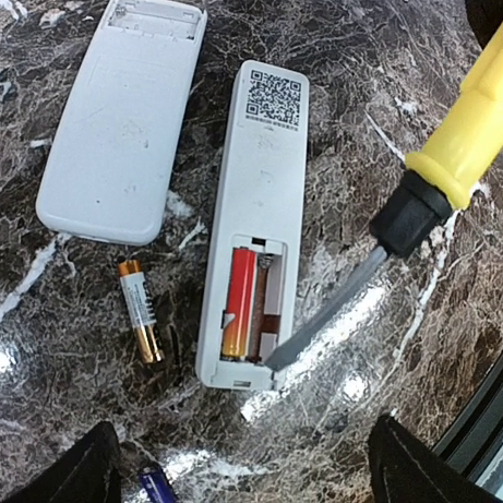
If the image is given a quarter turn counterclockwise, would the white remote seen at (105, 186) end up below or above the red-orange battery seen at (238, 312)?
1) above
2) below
2
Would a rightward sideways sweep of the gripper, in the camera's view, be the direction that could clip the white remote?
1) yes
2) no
2
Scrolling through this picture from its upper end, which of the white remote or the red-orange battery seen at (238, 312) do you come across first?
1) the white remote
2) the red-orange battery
1
